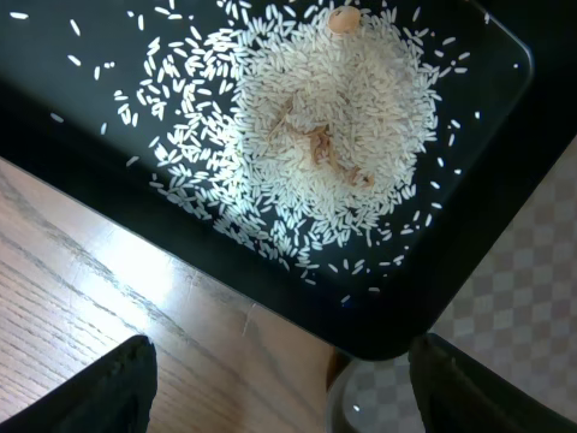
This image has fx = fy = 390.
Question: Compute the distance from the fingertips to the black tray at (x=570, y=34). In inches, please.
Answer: Around 7.7 in

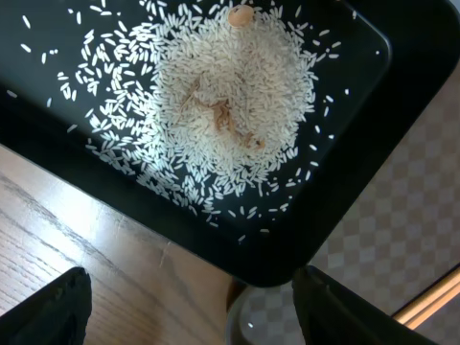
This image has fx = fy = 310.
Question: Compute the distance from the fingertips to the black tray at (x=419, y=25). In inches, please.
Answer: Around 7.7 in

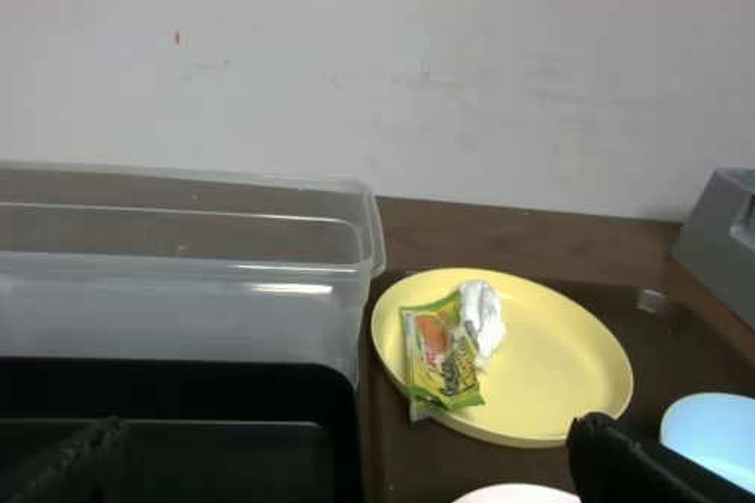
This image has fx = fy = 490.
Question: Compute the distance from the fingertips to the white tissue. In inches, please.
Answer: Around 11.4 in

